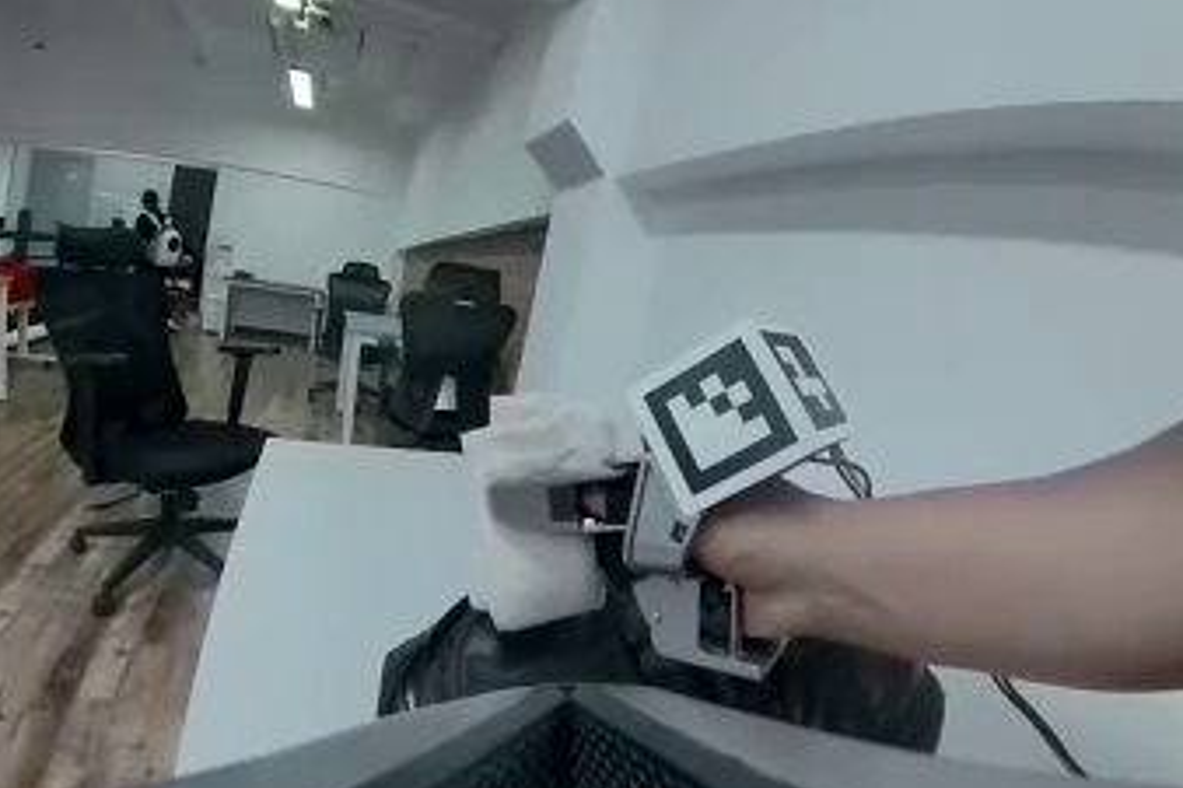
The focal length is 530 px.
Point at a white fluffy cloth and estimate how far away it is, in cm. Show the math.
Pixel: (530, 572)
Edges: (539, 397), (539, 621)
Span in the image = 621 − 397 = 224 px
Real span ≈ 14.1 cm
Distance = focal length × real span / span in the image = 530 × 14.1 / 224 = 33.4 cm
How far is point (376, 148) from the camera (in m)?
5.244
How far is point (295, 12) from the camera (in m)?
2.913
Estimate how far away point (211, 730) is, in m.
0.273
